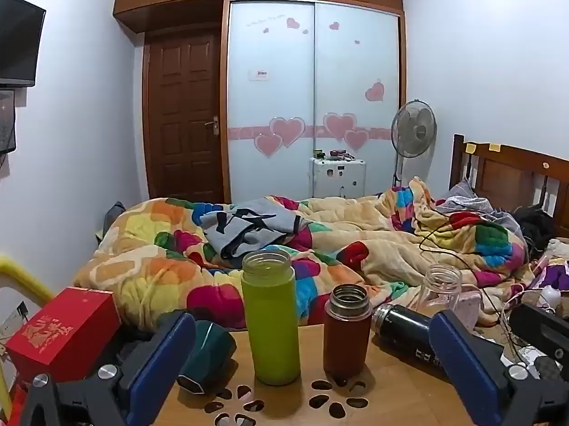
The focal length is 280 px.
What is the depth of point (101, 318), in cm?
45.4
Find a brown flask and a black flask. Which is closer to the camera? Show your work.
Brown flask: at (346, 329), depth ≈ 32.2 cm
Black flask: at (409, 339), depth ≈ 37.2 cm
Compare the depths: 32.2 < 37.2
Closer: brown flask
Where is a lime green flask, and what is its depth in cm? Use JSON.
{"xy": [270, 316], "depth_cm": 30.1}
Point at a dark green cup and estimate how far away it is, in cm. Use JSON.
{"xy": [205, 359], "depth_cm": 30.9}
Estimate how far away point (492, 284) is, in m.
0.780
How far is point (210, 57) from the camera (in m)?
2.254
